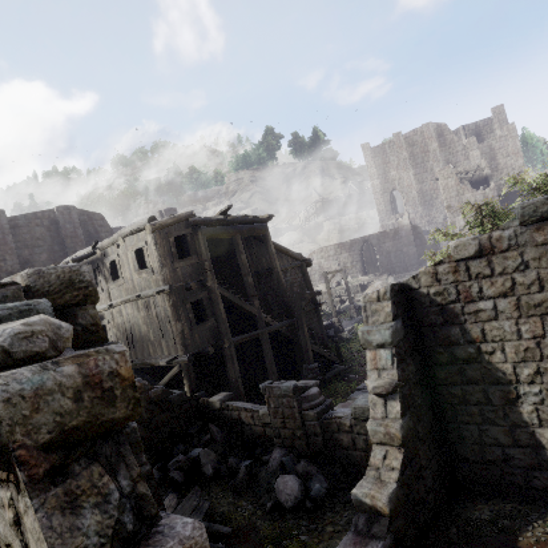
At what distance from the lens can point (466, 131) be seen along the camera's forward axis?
228 feet

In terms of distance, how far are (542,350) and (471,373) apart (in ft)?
5.08

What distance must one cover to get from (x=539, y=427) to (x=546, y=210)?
457 centimetres

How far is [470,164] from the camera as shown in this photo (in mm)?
61441

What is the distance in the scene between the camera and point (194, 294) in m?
18.0

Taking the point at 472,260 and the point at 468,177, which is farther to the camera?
the point at 468,177

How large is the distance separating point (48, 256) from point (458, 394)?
2728 centimetres

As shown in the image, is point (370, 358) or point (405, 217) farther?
point (405, 217)

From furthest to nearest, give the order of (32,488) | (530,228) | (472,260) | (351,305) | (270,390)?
(351,305), (270,390), (472,260), (530,228), (32,488)

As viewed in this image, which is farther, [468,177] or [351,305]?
[468,177]

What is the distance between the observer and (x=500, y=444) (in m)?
9.63

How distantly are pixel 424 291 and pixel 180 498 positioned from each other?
9.19m

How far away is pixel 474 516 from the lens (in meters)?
9.22

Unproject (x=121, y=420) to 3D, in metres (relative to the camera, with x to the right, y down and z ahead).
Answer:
(-0.86, 0.83, 2.39)

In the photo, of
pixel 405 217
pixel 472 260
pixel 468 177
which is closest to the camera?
pixel 472 260

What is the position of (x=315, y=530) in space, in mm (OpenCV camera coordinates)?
(989, 6065, 10076)

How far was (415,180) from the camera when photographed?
211ft

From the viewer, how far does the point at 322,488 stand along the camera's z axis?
11220 mm

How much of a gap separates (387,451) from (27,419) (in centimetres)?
846

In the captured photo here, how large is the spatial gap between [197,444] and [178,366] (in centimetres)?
337

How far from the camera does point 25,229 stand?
92.0 feet

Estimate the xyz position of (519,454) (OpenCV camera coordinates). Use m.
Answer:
(5.40, 3.97, 9.42)

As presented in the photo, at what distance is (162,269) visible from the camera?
17052 mm
